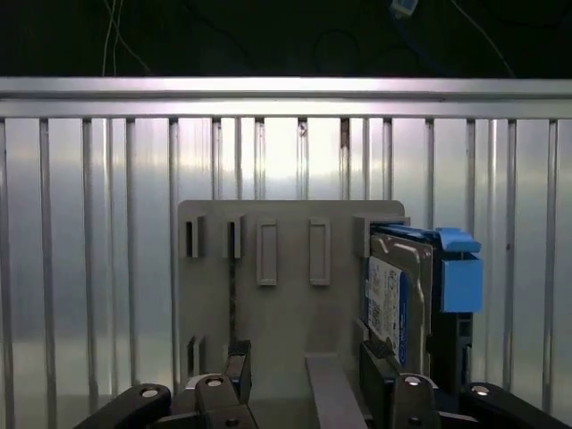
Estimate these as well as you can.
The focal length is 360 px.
Distance of the disk at 392,298 from camera < 40 cm? Yes or no?
Yes.
For this image, is the camera closer to point 382,47 or not, when compared with point 464,208? Yes or no?
No.
What is the distance between the camera and the grey fixture tray at 286,314? Round it.
Roughly 33 cm.
